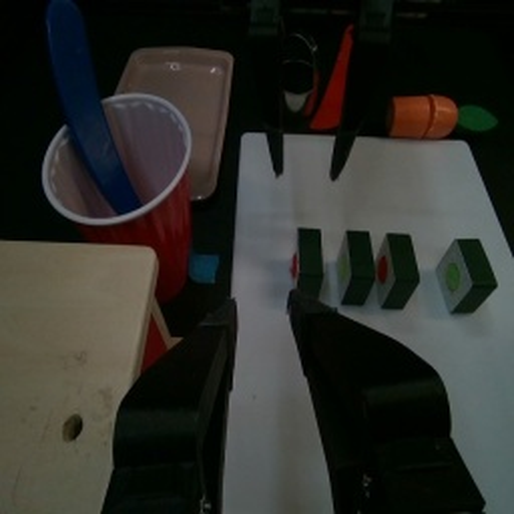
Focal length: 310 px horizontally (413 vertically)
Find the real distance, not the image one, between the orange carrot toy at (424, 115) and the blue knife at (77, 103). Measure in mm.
They're about 319 mm apart.
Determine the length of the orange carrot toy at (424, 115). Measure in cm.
Best guess, 7.1 cm.
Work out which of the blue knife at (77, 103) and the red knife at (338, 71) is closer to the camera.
The blue knife is closer.
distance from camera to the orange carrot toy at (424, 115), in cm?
About 32.1 cm.
